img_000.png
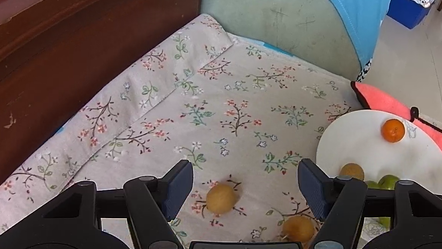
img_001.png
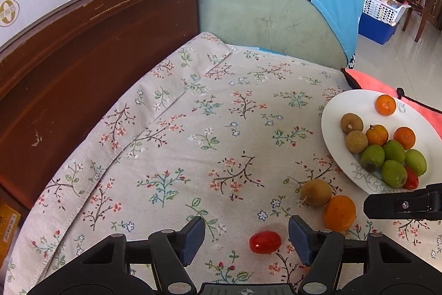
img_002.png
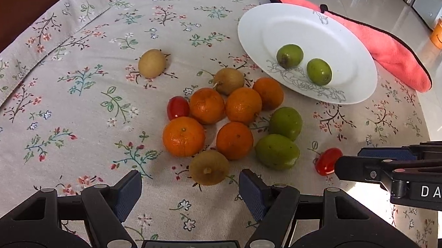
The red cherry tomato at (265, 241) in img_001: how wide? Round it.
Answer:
I'd say 3 cm.
